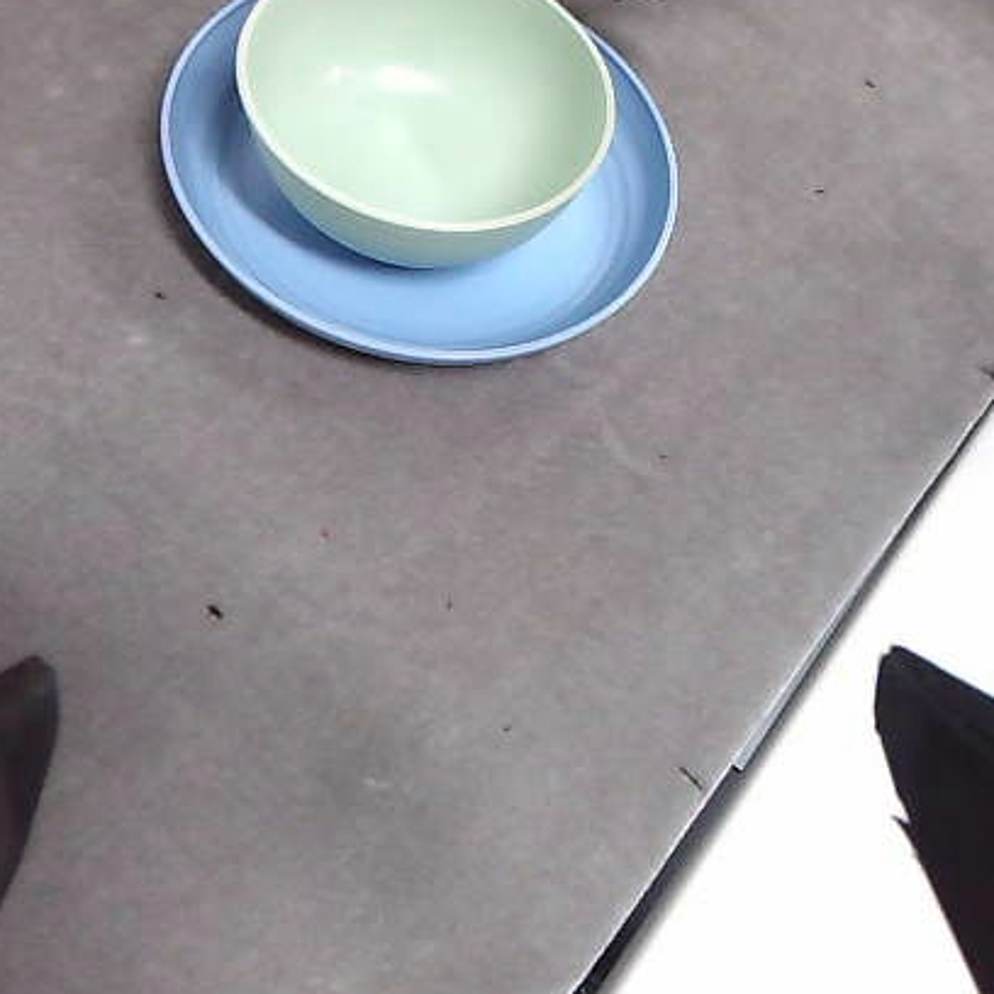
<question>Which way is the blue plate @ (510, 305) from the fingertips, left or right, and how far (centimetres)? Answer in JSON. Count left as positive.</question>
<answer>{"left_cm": -1.4}</answer>
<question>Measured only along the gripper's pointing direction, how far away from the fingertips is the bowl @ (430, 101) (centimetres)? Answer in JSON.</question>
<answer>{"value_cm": 37.5}</answer>
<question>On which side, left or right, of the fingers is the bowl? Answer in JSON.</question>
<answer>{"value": "left"}</answer>
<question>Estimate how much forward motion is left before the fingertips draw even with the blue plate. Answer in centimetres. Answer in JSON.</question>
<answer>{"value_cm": 30.1}</answer>
